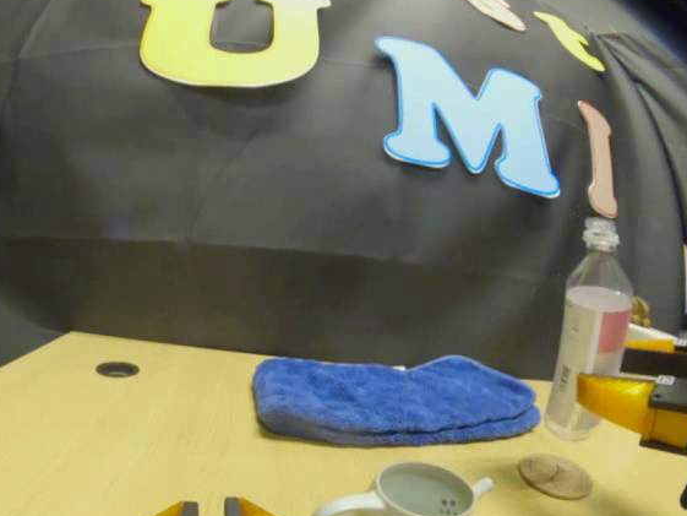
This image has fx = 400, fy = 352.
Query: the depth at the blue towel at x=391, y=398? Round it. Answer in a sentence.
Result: The distance from the camera to the blue towel at x=391, y=398 is 42 cm.
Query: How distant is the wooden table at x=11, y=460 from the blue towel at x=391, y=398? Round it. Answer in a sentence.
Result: A straight line from the blue towel at x=391, y=398 to the wooden table at x=11, y=460 would be 39 cm long.
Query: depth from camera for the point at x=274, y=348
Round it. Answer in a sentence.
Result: The point at x=274, y=348 has a depth from the camera of 61 cm.
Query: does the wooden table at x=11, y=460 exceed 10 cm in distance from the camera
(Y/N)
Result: Y
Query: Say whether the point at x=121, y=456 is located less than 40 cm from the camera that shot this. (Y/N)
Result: Y
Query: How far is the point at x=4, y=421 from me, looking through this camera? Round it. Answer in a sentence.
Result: In this image, the depth of the point at x=4, y=421 is roughly 22 cm.
